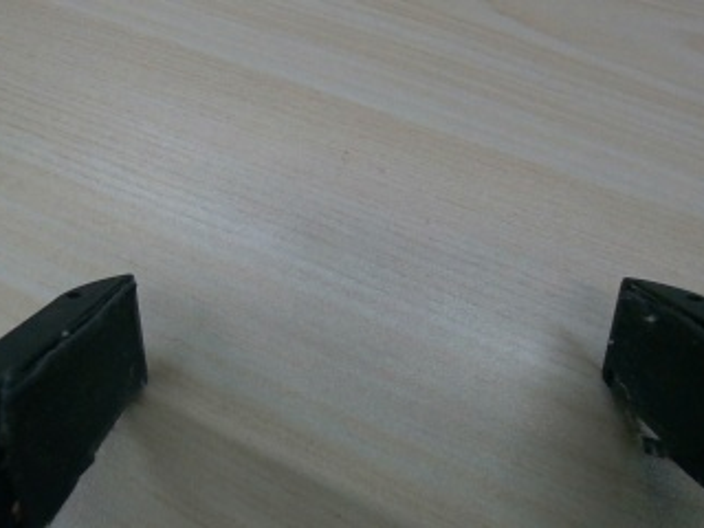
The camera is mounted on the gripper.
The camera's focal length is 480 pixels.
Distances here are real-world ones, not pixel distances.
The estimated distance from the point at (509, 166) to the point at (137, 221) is 9.2 cm.
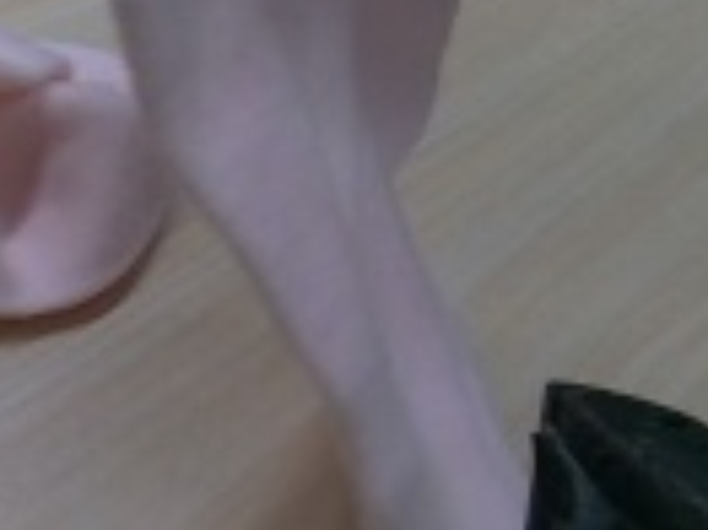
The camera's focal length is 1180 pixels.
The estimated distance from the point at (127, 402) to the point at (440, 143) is 10.5 cm.
